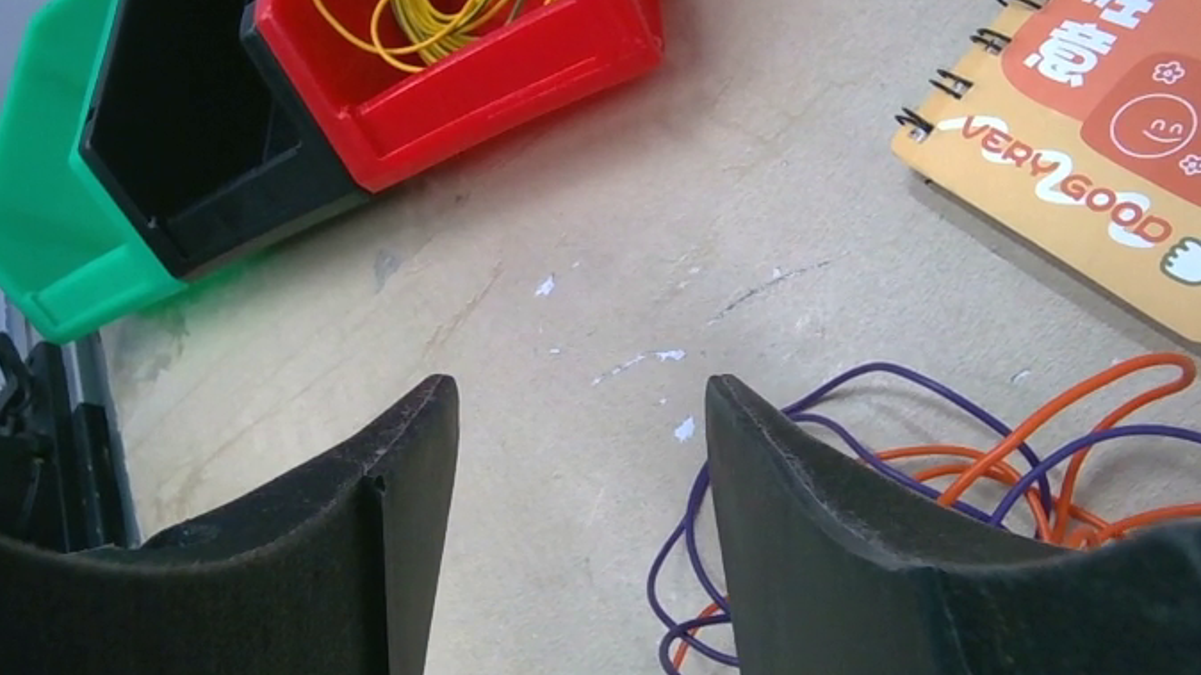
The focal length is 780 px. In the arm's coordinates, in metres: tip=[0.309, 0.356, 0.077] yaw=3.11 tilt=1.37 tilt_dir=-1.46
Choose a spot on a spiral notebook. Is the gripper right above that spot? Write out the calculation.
Spiral notebook: at (1121, 127)
Spot straight below the gripper: (729, 456)
Gap right in the picture ~ 0.099 m
Gap up in the picture ~ 0.051 m
Picture right, in the arm's axes = (cos(yaw), sin(yaw)) = (cos(3.11), sin(3.11)) = (-1.000, 0.032)
Picture up, in the arm's axes = (-sin(yaw), cos(yaw)) = (-0.032, -1.000)
Move = gap right * picture right + gap up * picture up = 0.099 * (-1.000, 0.032) + 0.051 * (-0.032, -1.000) = (-0.101, -0.048) m
New position = tip + move = (0.309, 0.356) + (-0.101, -0.048) = (0.208, 0.308) m
Length of the move = sqrt((-0.101)**2 + (-0.048)**2) = 0.112 m
Lined up (within 0.02 m)? 0.112 >= 0.02, so no
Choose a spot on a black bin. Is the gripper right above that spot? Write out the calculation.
Black bin: at (209, 155)
Spot straight below the gripper: (729, 456)
Gap right in the picture ~ -0.227 m
Gap up in the picture ~ 0.165 m
Picture right, in the arm's axes = (cos(yaw), sin(yaw)) = (cos(3.11), sin(3.11)) = (-1.000, 0.032)
Picture up, in the arm's axes = (-sin(yaw), cos(yaw)) = (-0.032, -1.000)
Move = gap right * picture right + gap up * picture up = -0.227 * (-1.000, 0.032) + 0.165 * (-0.032, -1.000) = (0.222, -0.172) m
New position = tip + move = (0.309, 0.356) + (0.222, -0.172) = (0.531, 0.184) m
Length of the move = sqrt(0.222**2 + (-0.172)**2) = 0.281 m
Lined up (within 0.02 m)? 0.281 >= 0.02, so no
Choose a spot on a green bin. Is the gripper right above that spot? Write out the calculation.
Green bin: at (56, 244)
Spot straight below the gripper: (729, 456)
Gap right in the picture ~ -0.347 m
Gap up in the picture ~ 0.151 m
Picture right, in the arm's axes = (cos(yaw), sin(yaw)) = (cos(3.11), sin(3.11)) = (-1.000, 0.032)
Picture up, in the arm's axes = (-sin(yaw), cos(yaw)) = (-0.032, -1.000)
Move = gap right * picture right + gap up * picture up = -0.347 * (-1.000, 0.032) + 0.151 * (-0.032, -1.000) = (0.342, -0.162) m
New position = tip + move = (0.309, 0.356) + (0.342, -0.162) = (0.651, 0.194) m
Length of the move = sqrt(0.342**2 + (-0.162)**2) = 0.378 m
Lined up (within 0.02 m)? 0.378 >= 0.02, so no
